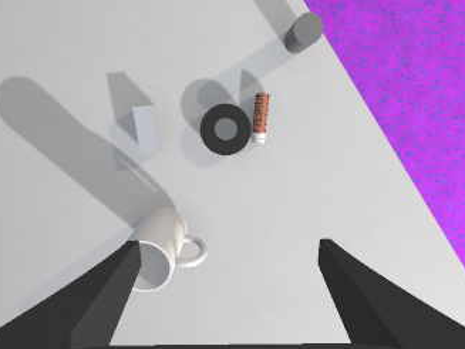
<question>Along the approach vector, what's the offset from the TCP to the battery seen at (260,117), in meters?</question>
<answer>0.295</answer>
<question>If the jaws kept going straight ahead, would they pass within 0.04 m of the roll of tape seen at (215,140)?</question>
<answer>Yes</answer>
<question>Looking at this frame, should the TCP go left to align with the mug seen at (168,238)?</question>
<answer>Yes</answer>
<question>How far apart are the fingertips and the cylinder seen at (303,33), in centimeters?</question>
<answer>28.4</answer>
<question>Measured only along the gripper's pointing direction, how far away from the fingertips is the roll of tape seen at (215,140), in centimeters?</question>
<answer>29.5</answer>
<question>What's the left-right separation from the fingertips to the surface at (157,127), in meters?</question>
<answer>left: 0.099</answer>
